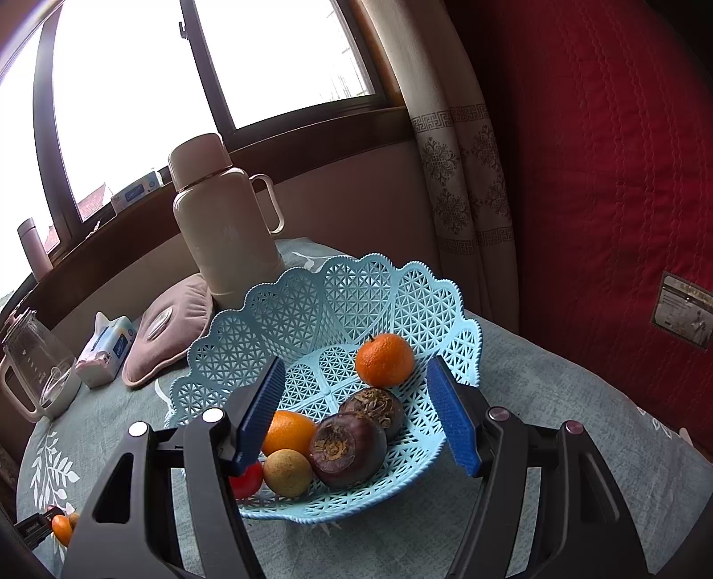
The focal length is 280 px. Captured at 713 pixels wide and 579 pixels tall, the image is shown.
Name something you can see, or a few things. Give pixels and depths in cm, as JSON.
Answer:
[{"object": "light blue lattice basket", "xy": [338, 302], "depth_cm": 24.8}, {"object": "mandarin", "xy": [383, 358], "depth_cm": 16.8}, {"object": "red tomato", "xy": [246, 484], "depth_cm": 9.8}, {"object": "beige thermos", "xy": [222, 223], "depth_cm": 31.2}, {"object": "yellowish round fruit", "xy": [288, 473], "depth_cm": 10.6}]

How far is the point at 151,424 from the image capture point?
0.657ft

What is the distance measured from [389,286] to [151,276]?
0.550 m

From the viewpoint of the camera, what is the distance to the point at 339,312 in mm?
247

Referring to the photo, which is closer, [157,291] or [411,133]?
[157,291]

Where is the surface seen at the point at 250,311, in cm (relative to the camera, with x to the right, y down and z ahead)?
(-9.5, 1.8, 24.0)

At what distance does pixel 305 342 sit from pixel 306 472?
14.1 cm

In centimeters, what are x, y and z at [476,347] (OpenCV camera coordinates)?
(6.2, 2.8, 12.7)

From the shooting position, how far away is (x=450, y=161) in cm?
67.7

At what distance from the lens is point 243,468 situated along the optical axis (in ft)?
0.202

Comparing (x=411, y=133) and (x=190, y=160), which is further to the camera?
(x=411, y=133)

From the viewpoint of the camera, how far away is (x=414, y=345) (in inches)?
7.67

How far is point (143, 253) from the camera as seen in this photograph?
0.468 m

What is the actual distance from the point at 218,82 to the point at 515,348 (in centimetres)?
83.8

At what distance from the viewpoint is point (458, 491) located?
0.351 feet

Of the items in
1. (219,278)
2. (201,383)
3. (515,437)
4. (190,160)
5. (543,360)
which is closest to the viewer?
(515,437)

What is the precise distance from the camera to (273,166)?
57.6 centimetres

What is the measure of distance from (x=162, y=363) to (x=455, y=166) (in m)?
0.797
